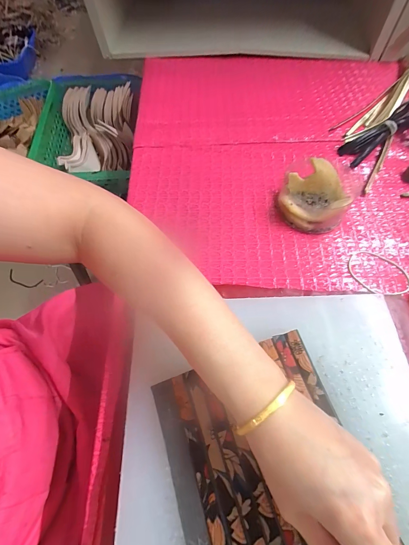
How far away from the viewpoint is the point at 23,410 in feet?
1.021

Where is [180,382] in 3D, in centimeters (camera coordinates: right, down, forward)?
(-2.2, 9.9, 23.3)

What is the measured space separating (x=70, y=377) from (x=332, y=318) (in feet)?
1.168

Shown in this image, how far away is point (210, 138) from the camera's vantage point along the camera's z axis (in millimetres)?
448

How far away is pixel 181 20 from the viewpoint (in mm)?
727

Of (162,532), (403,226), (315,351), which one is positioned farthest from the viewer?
(403,226)

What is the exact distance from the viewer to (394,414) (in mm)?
223

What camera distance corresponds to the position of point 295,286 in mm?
319

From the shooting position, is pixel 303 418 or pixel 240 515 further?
pixel 240 515

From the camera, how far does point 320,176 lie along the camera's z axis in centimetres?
35.5

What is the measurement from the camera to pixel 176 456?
0.214 m

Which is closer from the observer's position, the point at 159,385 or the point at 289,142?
the point at 159,385

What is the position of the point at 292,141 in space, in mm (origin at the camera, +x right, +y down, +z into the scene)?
(148, -220, 436)

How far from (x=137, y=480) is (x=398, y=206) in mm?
459

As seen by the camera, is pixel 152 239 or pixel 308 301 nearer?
pixel 152 239

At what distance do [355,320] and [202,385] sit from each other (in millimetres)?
164

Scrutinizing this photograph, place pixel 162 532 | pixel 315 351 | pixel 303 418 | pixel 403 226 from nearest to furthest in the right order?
pixel 303 418
pixel 162 532
pixel 315 351
pixel 403 226

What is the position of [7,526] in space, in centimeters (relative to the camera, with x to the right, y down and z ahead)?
(-19.6, 25.3, 25.8)

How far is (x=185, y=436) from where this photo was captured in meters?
0.218

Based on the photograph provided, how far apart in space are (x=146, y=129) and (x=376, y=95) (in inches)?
17.02

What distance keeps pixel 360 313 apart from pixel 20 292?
1.417m

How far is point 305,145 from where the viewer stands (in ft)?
1.412

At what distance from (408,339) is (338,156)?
290mm
